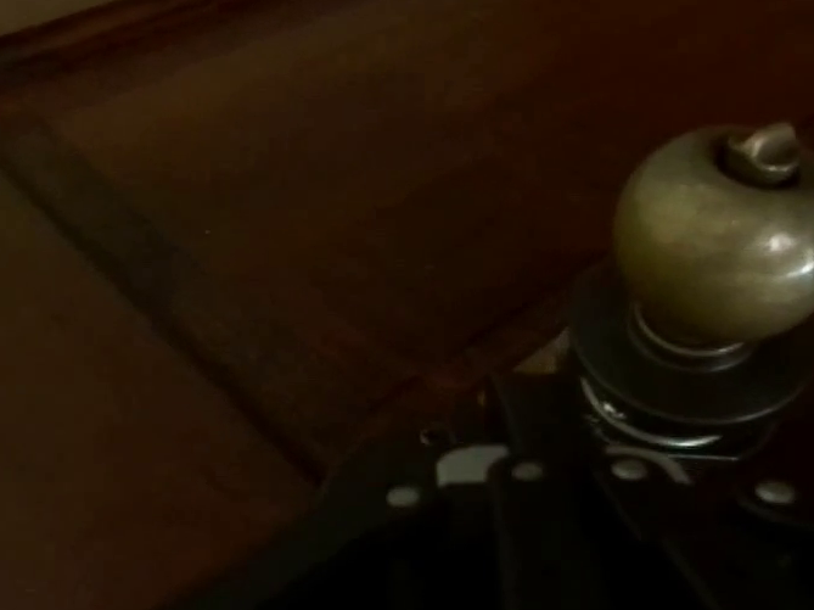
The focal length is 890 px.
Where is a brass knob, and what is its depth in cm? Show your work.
Location: (731, 211)
Edge pixels: (713, 128), (749, 340)
Apparent span = √((749 − 713)² + (340 − 128)²) = 215 px
Real span ≈ 4.9 cm
Distance = focal length × real span ÷ apparent span = 890 × 4.9 ÷ 215 = 20.3 cm
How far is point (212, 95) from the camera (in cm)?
40.0
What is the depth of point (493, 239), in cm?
32.4
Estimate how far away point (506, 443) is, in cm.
14.2
